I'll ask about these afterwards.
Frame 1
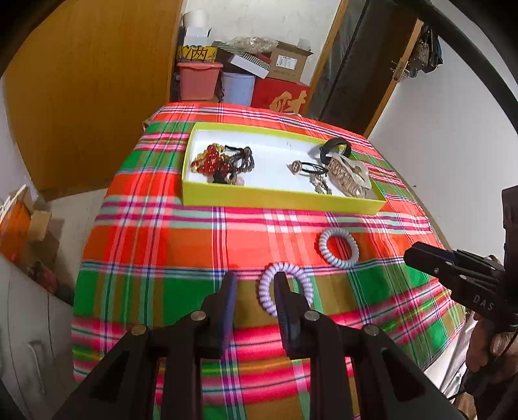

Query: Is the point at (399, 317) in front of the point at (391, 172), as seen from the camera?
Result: Yes
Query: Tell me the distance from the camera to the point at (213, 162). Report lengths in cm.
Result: 23.5
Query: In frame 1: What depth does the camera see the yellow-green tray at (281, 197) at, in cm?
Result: 21.4
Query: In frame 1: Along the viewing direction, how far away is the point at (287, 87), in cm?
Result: 101.0
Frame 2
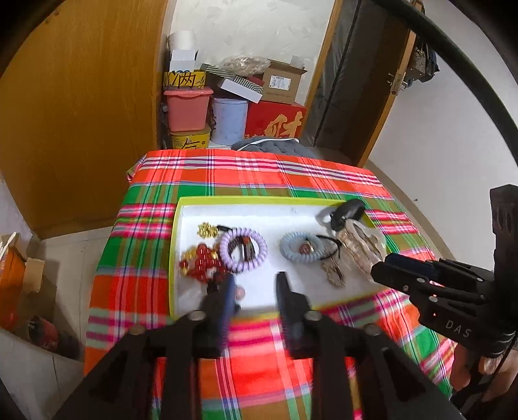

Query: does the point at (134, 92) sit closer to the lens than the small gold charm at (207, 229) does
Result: No
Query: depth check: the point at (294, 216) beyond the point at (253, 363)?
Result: Yes
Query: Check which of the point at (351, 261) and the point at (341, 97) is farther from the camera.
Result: point at (341, 97)
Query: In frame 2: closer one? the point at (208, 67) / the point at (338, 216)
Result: point at (338, 216)
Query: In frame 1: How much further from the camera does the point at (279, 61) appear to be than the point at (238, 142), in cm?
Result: 55.6
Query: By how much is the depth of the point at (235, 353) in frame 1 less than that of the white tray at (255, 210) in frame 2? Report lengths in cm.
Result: 14.2
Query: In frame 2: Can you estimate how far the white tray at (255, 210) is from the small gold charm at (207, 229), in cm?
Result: 7.2
